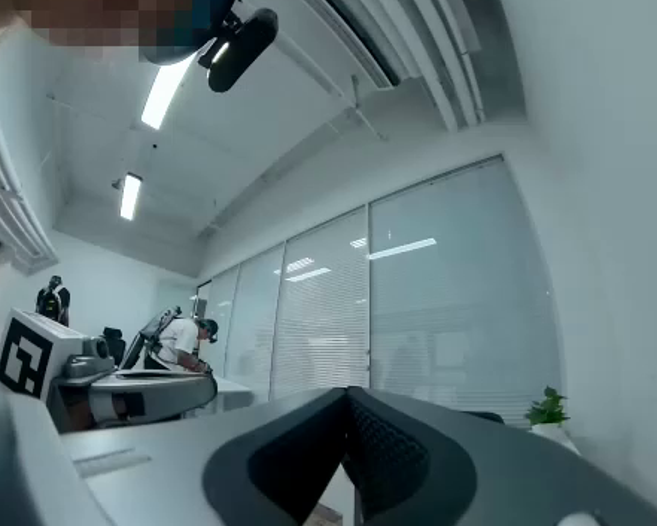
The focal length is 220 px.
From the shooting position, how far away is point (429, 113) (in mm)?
1645

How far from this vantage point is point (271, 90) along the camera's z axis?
188.6 cm

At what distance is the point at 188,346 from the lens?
182.3cm

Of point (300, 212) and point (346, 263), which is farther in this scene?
point (300, 212)

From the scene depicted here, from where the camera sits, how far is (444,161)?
144.4 centimetres

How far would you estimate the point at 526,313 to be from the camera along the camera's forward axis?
2.894 feet

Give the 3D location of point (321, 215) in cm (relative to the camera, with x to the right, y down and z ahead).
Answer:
(-7.7, -47.5, 222.4)

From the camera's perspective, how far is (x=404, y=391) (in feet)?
3.975

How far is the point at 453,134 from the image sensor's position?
4.727ft

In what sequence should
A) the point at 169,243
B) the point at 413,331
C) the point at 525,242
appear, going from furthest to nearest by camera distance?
1. the point at 169,243
2. the point at 413,331
3. the point at 525,242

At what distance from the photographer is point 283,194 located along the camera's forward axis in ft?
9.456

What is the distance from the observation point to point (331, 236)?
81.13 inches

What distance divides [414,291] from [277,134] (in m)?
2.224

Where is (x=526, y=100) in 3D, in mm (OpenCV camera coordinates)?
(1170, -1036, 906)

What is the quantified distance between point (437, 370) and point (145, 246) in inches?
202.05

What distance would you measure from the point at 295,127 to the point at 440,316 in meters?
2.323

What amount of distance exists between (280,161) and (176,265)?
10.519ft

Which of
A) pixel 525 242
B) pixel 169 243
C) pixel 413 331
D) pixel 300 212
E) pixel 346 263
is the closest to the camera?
pixel 525 242

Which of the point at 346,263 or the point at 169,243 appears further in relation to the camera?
the point at 169,243

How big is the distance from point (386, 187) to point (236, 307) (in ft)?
8.133

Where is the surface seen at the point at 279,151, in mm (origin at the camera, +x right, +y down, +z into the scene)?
(-604, -1343, 2573)

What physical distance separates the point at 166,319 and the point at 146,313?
9.181 feet

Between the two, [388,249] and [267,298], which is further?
[267,298]
